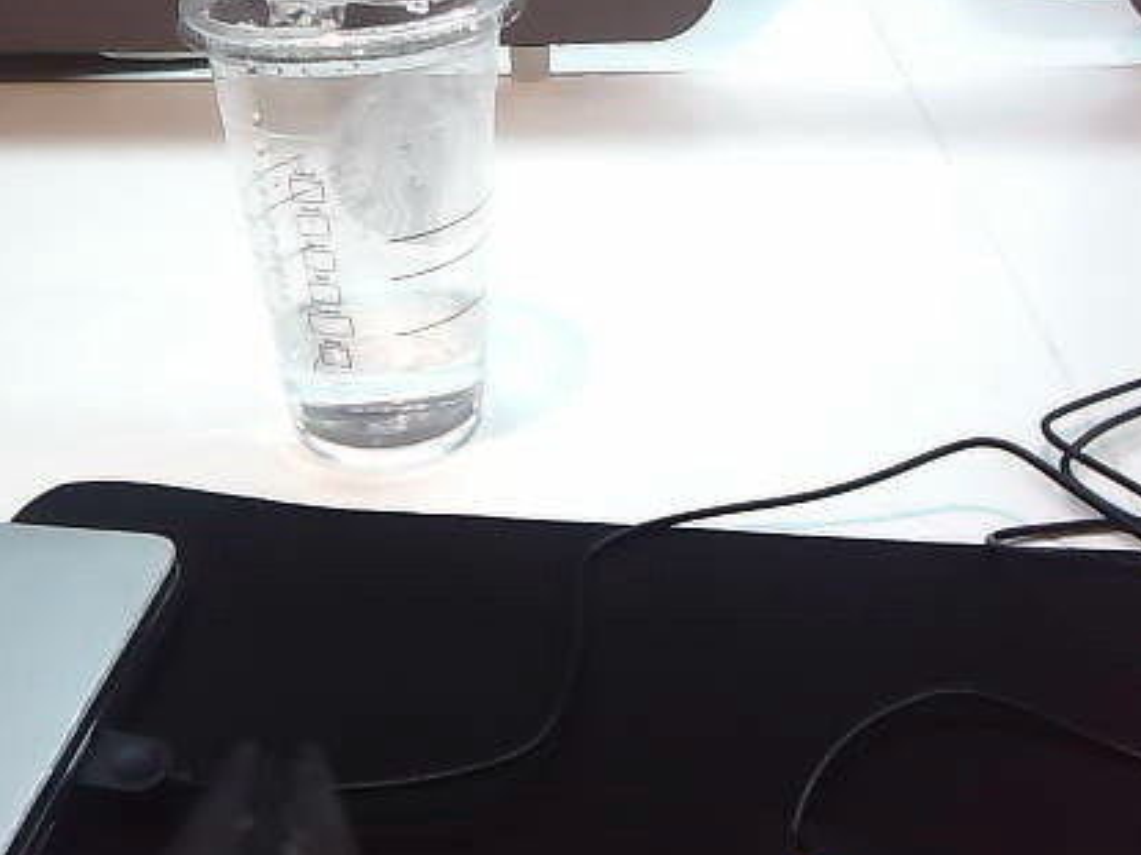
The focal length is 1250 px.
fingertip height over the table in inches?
6.0
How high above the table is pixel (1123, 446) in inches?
0.0
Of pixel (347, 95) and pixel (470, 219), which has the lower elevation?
pixel (470, 219)
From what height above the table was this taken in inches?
9.0
